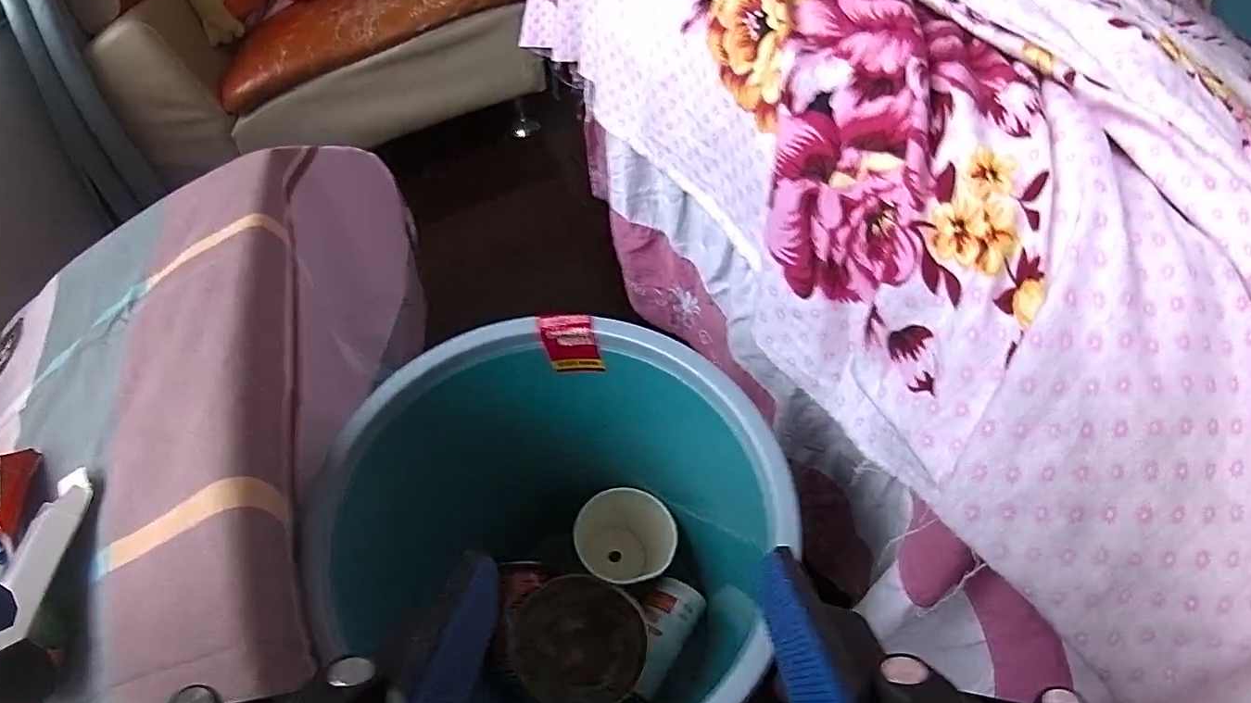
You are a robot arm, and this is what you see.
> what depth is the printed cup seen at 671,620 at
About 40.4 centimetres.
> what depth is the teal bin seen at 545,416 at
About 35.1 centimetres.
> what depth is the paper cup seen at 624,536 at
About 41.5 centimetres.
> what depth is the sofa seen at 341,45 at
About 78.1 centimetres.
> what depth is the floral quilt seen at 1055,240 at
About 15.7 centimetres.
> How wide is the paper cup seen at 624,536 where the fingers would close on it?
About 7.7 centimetres.
